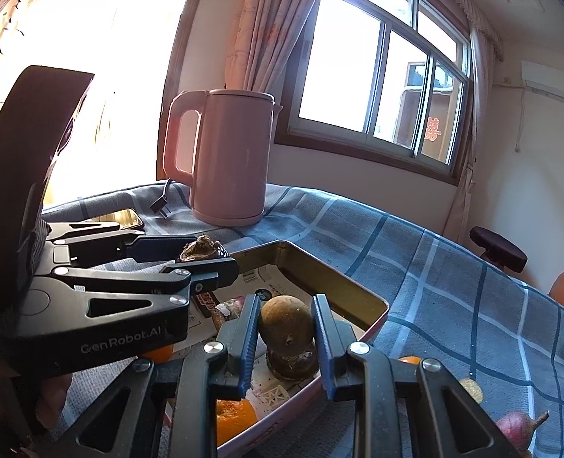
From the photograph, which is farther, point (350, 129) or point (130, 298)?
point (350, 129)

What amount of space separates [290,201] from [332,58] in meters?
1.132

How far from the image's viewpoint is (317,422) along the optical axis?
0.421ft

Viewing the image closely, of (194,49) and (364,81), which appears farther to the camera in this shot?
(364,81)

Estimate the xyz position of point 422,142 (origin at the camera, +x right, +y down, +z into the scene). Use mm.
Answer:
(1056, -668, 1530)

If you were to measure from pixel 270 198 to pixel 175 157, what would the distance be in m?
0.214

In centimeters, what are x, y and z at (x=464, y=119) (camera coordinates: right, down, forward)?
(166.5, -102.5, 158.1)

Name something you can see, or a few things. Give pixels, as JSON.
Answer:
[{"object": "red pear-shaped fruit", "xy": [518, 429]}]

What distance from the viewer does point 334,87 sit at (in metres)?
1.190

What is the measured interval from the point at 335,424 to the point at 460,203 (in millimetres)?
2386

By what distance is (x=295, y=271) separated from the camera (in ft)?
0.935

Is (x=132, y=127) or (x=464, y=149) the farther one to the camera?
(x=464, y=149)

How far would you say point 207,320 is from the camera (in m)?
0.204

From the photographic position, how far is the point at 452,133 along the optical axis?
1689 mm

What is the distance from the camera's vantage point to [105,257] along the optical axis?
0.410ft

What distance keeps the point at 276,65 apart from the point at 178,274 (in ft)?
3.363

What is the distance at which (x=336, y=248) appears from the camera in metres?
0.370

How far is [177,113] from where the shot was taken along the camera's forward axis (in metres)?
0.340
